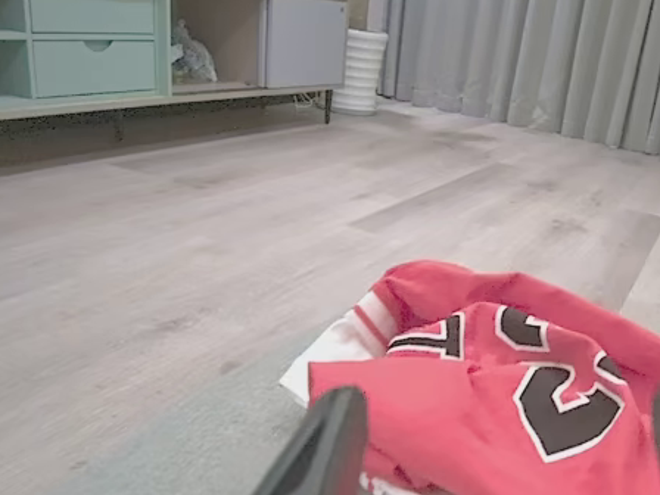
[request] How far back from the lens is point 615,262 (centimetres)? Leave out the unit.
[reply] 176.2
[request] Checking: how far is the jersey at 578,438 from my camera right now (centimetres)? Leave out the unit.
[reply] 26.1
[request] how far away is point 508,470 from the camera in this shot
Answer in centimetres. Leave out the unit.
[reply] 24.1
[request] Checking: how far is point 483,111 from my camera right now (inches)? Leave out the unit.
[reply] 155.4
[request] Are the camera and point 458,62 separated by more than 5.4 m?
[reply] No
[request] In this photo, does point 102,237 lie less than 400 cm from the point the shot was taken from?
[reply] Yes
